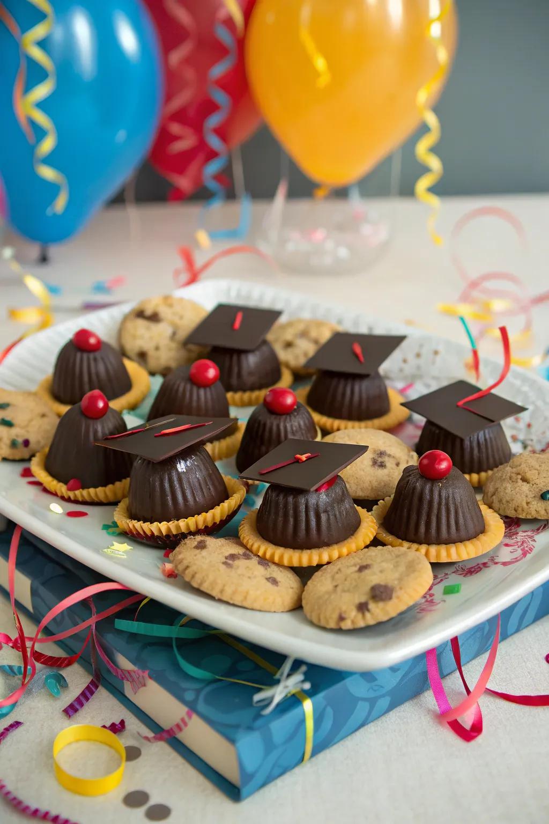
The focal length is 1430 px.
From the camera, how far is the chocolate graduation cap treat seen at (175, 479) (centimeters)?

64.5 centimeters

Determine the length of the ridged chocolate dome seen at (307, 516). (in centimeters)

4.4 centimeters

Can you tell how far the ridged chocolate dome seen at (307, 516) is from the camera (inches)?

24.5 inches

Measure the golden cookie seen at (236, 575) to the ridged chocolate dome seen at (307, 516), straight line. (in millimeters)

47 millimeters

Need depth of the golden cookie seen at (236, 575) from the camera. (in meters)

0.593 meters

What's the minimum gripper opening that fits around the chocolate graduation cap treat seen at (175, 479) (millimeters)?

49 millimeters

